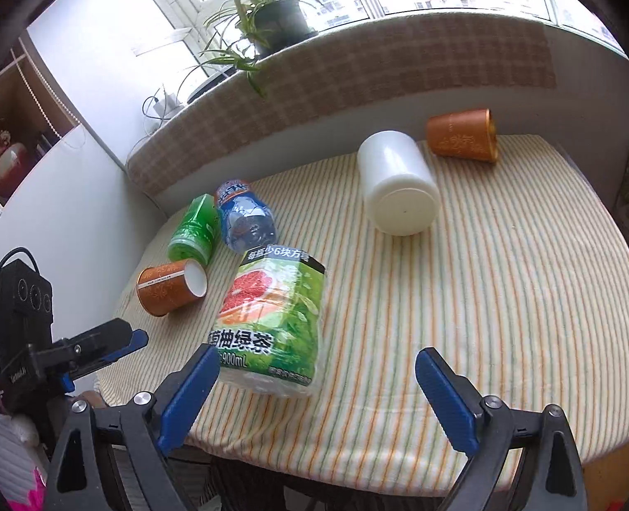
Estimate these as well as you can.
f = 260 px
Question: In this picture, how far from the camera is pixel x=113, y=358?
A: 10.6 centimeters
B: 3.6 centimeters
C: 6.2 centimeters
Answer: A

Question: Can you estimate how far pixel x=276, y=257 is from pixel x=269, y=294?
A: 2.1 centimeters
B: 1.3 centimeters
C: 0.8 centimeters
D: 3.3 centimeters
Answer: D

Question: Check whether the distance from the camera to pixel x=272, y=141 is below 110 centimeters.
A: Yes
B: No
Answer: A

